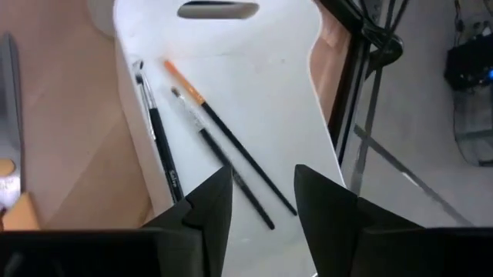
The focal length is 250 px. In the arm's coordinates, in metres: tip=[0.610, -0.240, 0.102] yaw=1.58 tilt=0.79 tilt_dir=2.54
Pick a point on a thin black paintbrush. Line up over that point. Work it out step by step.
Thin black paintbrush: at (211, 142)
Where the gripper would land: (193, 191)
Gap right in the image ≈ 0.012 m
Gap up in the image ≈ 0.040 m
Image right, in the arm's axes = (cos(yaw), sin(yaw)) = (cos(1.58), sin(1.58)) = (-0.009, 1.000)
Image up, in the arm's axes = (-sin(yaw), cos(yaw)) = (-1.000, -0.009)
Move = gap right × image right + gap up × image up = 0.012 × (-0.009, 1.000) + 0.040 × (-1.000, -0.009) = (-0.040, 0.012) m
New position = tip + move = (0.610, -0.240) + (-0.040, 0.012) = (0.570, -0.228) m
Length of the move = √((-0.040)² + 0.012²) = 0.042 m
Already lined up (within 0.02 m)? 0.042 ≥ 0.02, so no
